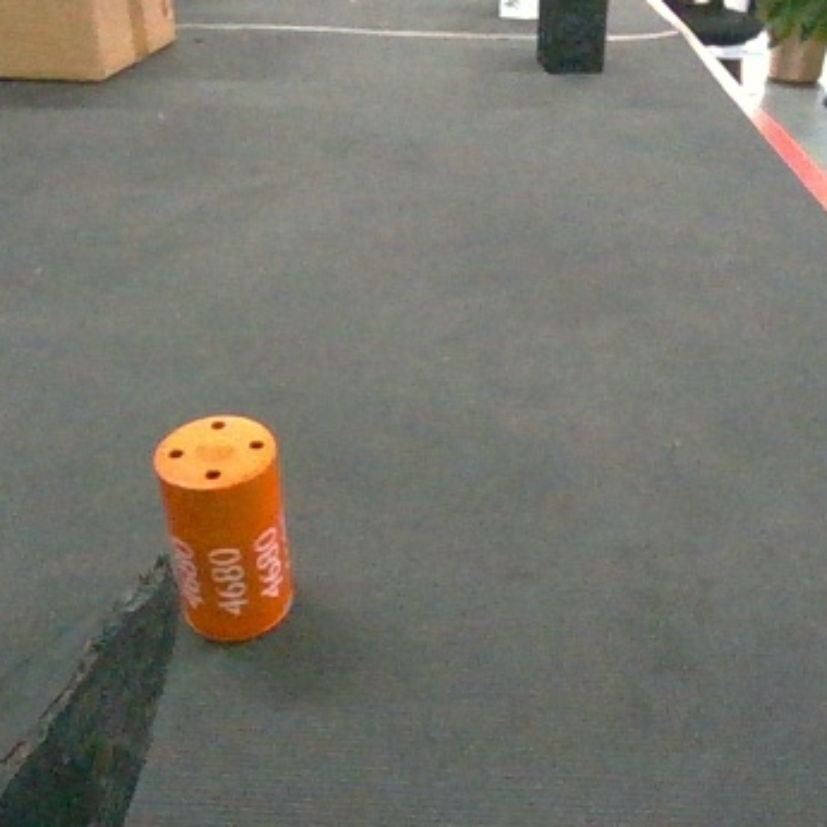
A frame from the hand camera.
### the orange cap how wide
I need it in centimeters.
Around 4.2 centimetres, I'd say.

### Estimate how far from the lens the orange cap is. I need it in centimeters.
35.1 centimetres or so.

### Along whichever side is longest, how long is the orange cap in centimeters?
I make the orange cap about 8.9 centimetres.

